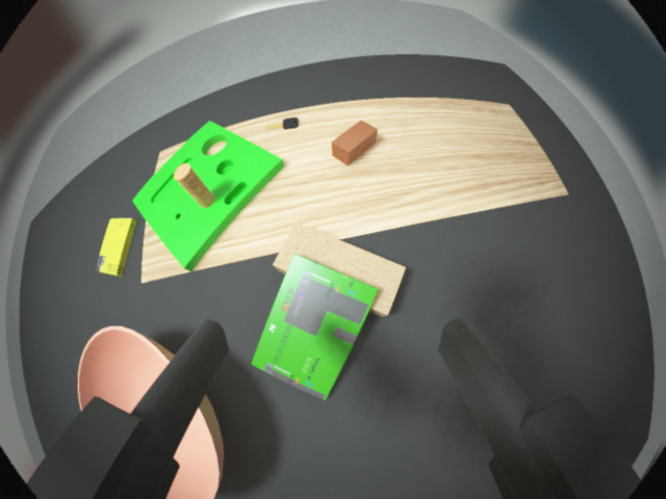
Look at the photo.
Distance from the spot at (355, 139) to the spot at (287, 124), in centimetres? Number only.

11

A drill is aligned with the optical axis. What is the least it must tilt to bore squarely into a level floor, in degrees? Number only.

19

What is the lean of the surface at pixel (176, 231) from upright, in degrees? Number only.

90

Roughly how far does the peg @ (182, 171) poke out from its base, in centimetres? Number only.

6

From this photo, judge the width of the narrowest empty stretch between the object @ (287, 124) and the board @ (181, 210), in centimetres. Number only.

4

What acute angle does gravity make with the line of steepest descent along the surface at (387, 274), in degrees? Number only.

90

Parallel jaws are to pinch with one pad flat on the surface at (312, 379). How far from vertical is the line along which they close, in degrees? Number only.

15

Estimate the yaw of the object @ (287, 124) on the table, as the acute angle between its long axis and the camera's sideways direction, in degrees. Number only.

6

